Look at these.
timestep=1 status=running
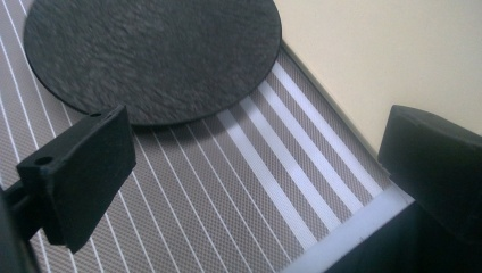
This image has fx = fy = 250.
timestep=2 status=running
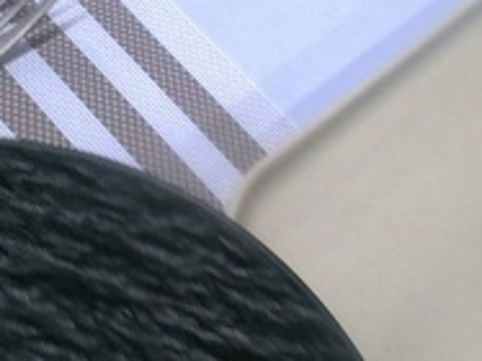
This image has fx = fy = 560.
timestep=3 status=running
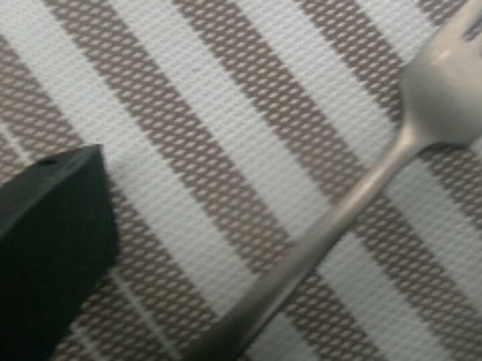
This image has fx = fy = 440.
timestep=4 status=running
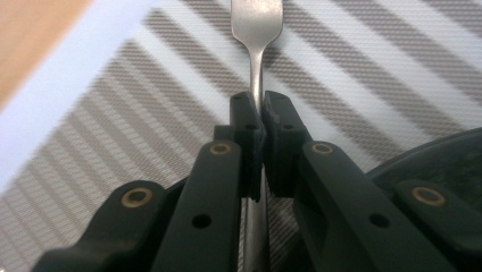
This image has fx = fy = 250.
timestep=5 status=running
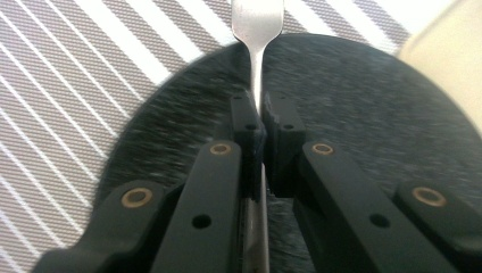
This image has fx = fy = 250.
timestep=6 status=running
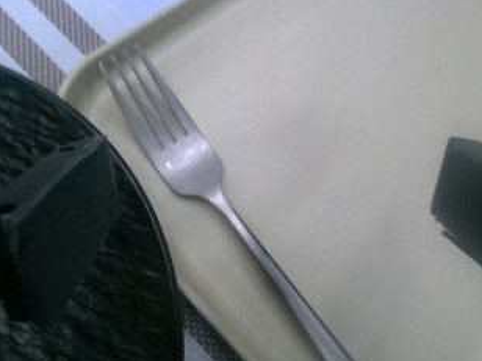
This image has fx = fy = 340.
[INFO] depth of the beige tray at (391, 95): 6.4 inches.
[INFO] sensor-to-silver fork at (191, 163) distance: 5.5 inches.
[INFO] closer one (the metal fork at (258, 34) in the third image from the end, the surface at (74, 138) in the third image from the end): The metal fork at (258, 34) in the third image from the end.
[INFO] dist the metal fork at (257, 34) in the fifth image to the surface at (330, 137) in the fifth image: 2.6 inches.
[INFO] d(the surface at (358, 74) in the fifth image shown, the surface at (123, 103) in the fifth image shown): 5.3 inches.
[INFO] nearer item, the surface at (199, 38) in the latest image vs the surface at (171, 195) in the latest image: The surface at (171, 195) in the latest image.
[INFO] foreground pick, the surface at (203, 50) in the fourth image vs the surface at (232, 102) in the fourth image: The surface at (232, 102) in the fourth image.
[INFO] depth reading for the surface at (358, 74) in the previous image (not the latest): 5.1 inches.
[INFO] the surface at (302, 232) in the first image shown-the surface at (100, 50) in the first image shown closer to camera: The surface at (302, 232) in the first image shown.
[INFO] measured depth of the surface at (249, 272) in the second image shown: 5.5 inches.
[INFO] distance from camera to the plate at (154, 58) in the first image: 8.1 inches.
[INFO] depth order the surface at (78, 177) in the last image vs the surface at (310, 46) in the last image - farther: The surface at (310, 46) in the last image.
